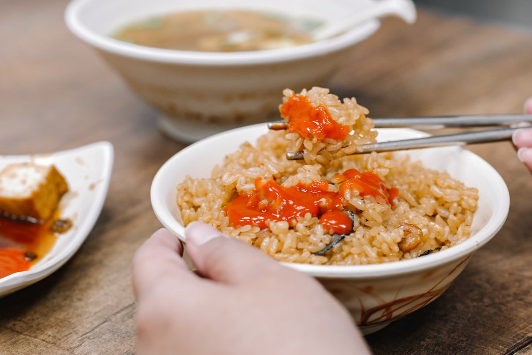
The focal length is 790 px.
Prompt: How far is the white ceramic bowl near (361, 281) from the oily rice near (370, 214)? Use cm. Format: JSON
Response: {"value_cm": 3}

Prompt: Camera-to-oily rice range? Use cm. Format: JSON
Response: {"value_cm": 27}

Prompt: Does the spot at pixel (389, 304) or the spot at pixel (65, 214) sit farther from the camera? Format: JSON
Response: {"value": "spot at pixel (65, 214)"}

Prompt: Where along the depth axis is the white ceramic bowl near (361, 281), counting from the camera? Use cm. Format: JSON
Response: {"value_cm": 25}

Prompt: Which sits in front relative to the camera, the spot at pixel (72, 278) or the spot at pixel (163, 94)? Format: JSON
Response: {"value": "spot at pixel (72, 278)"}

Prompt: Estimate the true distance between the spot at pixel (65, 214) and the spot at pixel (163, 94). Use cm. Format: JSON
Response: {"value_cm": 8}

